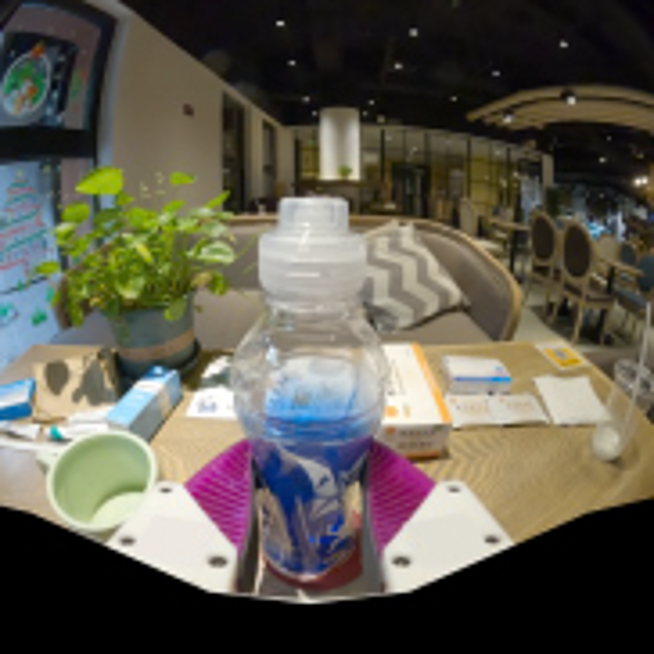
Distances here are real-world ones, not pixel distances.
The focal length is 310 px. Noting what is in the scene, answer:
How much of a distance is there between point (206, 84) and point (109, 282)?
3270 mm

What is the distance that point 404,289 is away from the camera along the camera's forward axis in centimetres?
111.3

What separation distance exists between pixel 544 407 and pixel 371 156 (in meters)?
6.051

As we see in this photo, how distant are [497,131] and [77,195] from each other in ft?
22.361

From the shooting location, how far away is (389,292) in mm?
1106

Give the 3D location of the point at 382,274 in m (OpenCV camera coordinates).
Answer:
(0.205, -0.190, 1.131)

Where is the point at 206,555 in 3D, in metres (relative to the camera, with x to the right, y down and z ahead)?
(-0.031, 0.062, 0.063)

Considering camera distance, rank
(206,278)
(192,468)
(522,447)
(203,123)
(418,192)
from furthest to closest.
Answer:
(418,192) > (203,123) > (206,278) > (522,447) > (192,468)

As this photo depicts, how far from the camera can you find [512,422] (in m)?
0.329

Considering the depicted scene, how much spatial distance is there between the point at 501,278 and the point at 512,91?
4.488 meters

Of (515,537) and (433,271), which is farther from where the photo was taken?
(433,271)

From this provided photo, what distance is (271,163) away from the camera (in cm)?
523.2

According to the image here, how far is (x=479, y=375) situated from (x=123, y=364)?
0.499 meters

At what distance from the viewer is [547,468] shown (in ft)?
0.830

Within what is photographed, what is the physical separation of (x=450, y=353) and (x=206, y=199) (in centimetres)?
297.1

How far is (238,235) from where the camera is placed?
1.342m

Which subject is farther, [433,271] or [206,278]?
[433,271]

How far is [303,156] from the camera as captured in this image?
18.945 feet

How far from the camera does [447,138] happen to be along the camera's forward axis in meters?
5.118

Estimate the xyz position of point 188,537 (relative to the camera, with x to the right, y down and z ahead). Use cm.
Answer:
(-3.9, 6.2, 6.9)

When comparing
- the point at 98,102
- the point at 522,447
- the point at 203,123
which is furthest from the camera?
the point at 203,123

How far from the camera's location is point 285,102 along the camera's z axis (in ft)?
14.486

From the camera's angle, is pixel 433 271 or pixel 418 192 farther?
pixel 418 192
